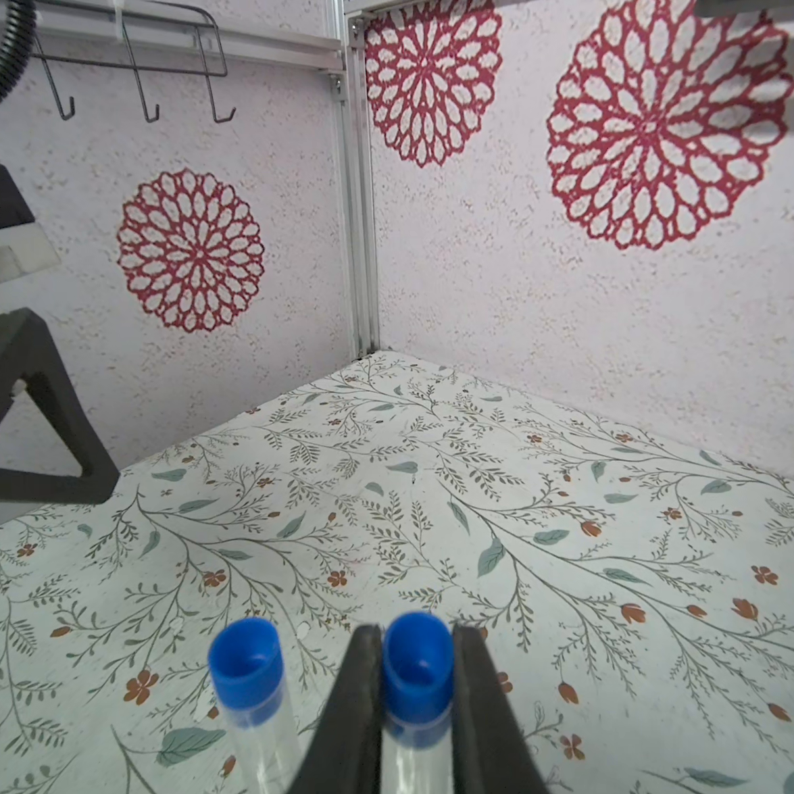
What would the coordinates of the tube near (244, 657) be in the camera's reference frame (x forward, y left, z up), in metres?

(0.105, 0.040, -0.057)

